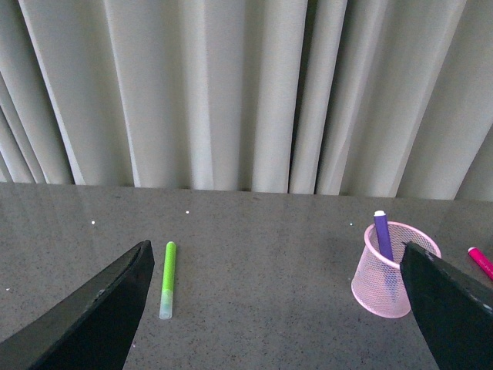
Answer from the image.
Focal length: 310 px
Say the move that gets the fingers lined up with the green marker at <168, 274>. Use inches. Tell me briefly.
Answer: Move 4.7 inches left and 10.0 inches down to align with the green marker at <168, 274>.
